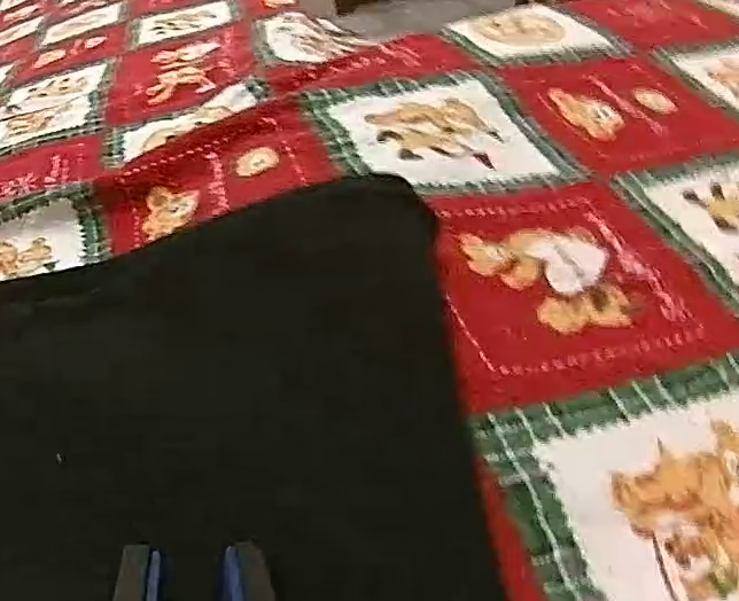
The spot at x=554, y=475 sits 150 millimeters from the camera.
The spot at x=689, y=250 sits 219 millimeters from the camera.
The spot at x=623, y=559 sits 132 millimeters from the camera.
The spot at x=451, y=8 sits 2439 millimeters from the camera.
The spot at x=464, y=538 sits 129 millimeters from the camera.
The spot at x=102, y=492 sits 147 millimeters from the camera.
